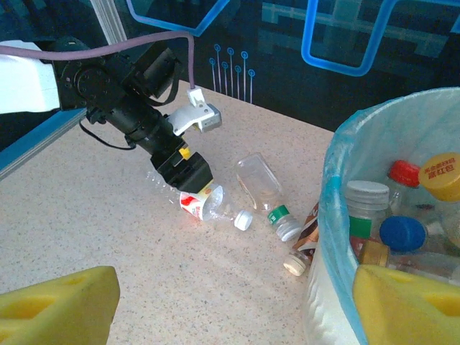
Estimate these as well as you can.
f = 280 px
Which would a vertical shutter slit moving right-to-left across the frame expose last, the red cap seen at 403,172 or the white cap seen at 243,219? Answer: the white cap
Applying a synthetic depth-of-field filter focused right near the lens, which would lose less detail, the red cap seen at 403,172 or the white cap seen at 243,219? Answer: the red cap
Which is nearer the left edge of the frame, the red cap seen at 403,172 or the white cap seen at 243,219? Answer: the white cap
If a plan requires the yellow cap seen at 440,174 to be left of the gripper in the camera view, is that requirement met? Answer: no
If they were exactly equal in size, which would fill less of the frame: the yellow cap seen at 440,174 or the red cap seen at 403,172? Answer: the red cap
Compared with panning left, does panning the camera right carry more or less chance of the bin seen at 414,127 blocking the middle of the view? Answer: more
